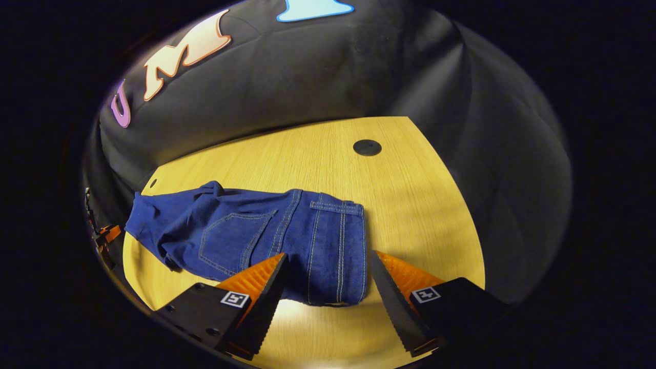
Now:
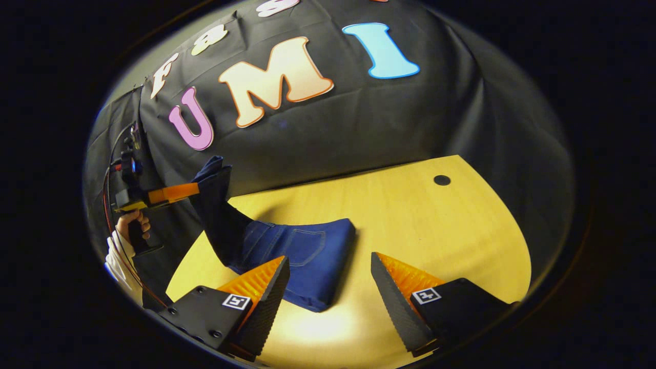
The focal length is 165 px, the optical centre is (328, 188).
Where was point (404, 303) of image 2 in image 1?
on the gripper
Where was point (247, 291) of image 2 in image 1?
on the gripper
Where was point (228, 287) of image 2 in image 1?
on the gripper
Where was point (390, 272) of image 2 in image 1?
on the gripper
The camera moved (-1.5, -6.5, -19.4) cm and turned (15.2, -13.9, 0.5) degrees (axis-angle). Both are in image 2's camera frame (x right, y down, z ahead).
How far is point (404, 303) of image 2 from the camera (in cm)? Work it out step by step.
In image 1: it moves with the camera, so can't triangulate
Depth ≈ 6.4 cm
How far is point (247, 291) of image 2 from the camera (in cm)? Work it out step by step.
In image 1: it moves with the camera, so can't triangulate
Depth ≈ 7.9 cm
